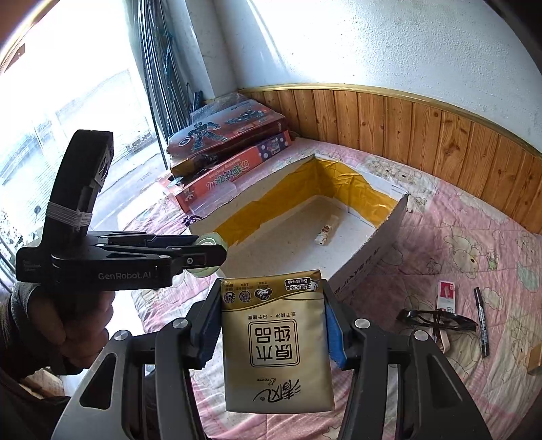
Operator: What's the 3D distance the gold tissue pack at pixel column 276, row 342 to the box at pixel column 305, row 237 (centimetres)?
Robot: approx. 34.0 centimeters
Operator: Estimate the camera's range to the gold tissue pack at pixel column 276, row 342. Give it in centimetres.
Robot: approx. 8.6 centimeters
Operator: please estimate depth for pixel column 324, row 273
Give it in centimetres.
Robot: approx. 35.3 centimeters
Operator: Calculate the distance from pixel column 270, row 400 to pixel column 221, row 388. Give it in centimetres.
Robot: approx. 24.3 centimeters
